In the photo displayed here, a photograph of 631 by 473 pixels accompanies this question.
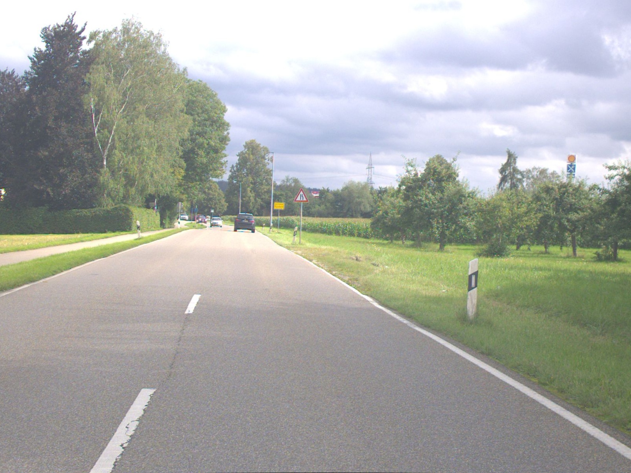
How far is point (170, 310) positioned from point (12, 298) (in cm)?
304

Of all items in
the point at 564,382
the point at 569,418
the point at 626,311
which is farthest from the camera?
the point at 626,311

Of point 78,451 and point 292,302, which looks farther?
point 292,302

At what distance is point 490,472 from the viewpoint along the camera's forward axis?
7972 mm

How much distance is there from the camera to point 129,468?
26.1 feet

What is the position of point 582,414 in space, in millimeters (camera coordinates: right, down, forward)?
(2037, 1353, 10322)

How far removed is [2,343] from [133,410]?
507cm

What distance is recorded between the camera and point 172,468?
8063mm

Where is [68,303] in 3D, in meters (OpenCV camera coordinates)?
(-3.72, 1.00, 20.38)

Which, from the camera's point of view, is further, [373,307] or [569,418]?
[373,307]

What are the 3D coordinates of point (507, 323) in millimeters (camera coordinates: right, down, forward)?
(2739, 1232, 19322)

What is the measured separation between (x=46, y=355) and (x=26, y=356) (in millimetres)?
197

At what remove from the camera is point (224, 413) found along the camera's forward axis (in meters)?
10.0

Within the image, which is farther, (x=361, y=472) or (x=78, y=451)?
(x=78, y=451)

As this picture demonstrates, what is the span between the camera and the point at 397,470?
801 cm

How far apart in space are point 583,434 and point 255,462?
250 centimetres

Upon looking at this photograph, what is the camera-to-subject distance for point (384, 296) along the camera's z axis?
2503cm

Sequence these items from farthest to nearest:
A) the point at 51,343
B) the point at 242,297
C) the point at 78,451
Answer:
the point at 242,297 > the point at 51,343 > the point at 78,451

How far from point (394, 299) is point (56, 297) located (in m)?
6.06

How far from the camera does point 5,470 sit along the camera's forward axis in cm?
798

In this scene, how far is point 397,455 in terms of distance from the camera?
336 inches

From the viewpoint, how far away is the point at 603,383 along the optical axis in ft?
38.2

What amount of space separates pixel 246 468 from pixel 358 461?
70 centimetres
